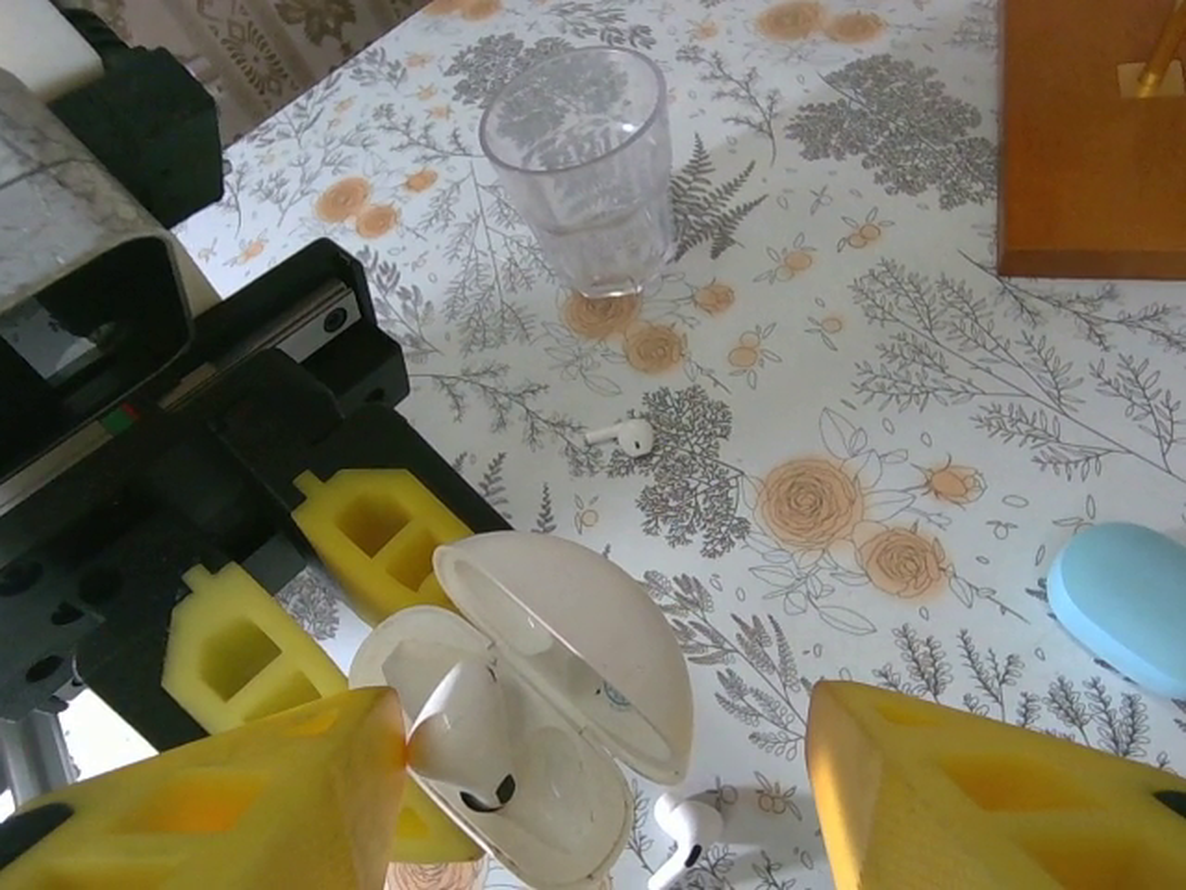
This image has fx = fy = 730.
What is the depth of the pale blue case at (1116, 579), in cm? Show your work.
Physical span: about 4.7 cm
Endpoints: (1116, 521), (1116, 670)
Apparent span = 670 - 521 = 149 px
Depth = focal length * physical span / apparent span = 730 * 4.7 / 149 = 23.0 cm
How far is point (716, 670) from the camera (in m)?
0.269
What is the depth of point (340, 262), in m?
0.145
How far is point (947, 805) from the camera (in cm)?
6.1
